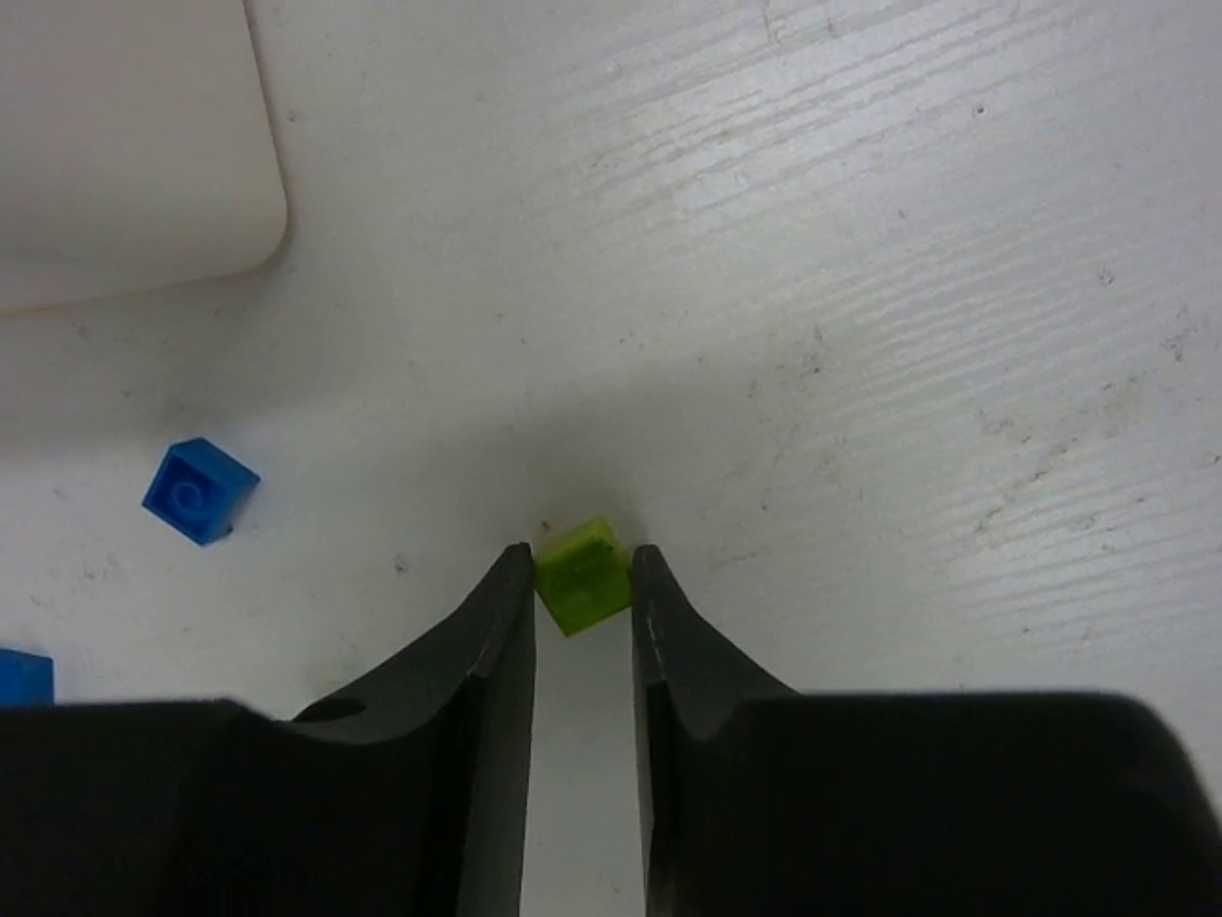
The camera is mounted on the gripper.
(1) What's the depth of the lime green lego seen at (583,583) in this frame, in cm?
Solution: 14cm
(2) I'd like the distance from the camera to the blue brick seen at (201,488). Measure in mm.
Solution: 152mm
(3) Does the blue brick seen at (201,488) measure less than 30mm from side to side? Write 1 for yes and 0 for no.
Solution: 1
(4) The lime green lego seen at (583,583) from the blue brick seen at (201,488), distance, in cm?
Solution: 8cm
